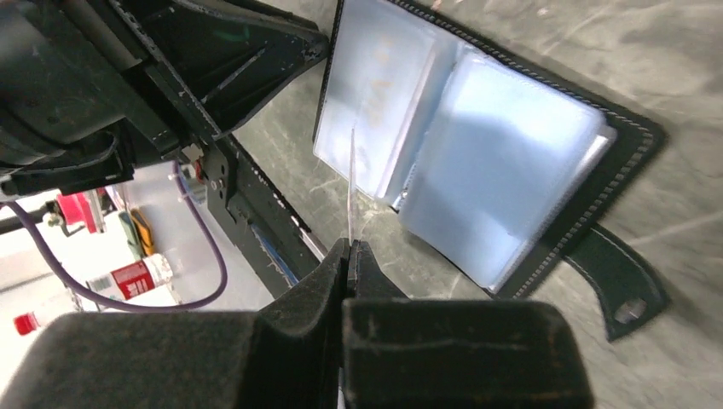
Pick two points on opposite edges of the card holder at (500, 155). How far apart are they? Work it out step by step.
True size ≈ 9.7 cm
Edge pixels: (449, 259), (544, 71)
Size in pixels = √((544 − 449)² + (259 − 71)²) = 211 px
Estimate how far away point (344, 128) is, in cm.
20.8
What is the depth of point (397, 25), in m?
0.167
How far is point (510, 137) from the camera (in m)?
0.147
